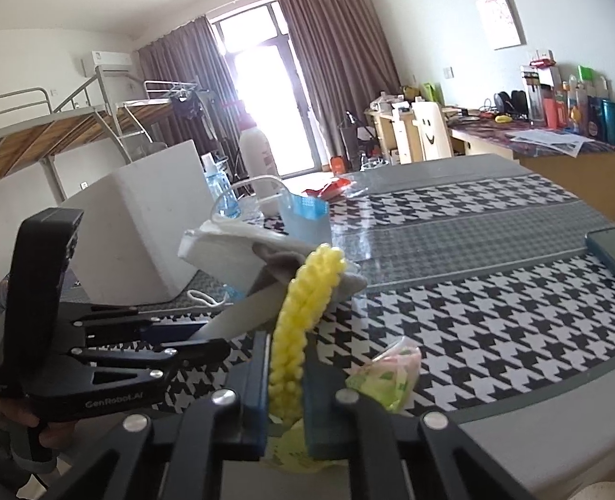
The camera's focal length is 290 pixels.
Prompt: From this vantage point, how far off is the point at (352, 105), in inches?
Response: 132.6 in

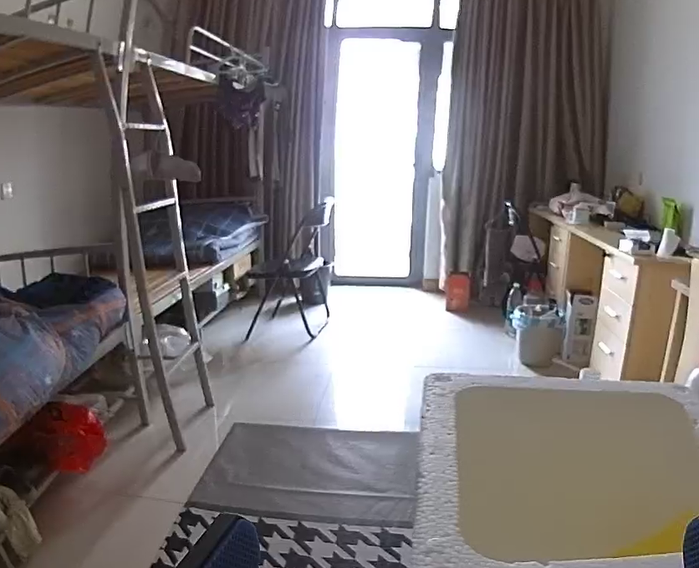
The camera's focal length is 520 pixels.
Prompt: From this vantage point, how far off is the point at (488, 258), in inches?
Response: 128.4 in

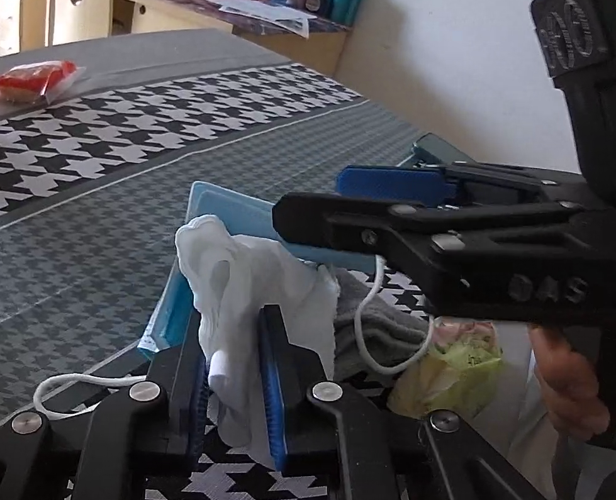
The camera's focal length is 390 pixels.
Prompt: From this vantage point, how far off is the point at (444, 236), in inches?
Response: 3.9 in

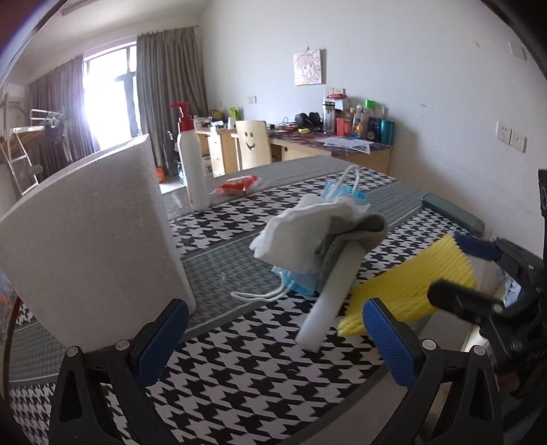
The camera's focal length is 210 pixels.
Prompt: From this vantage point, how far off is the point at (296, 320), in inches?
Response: 7.2 in

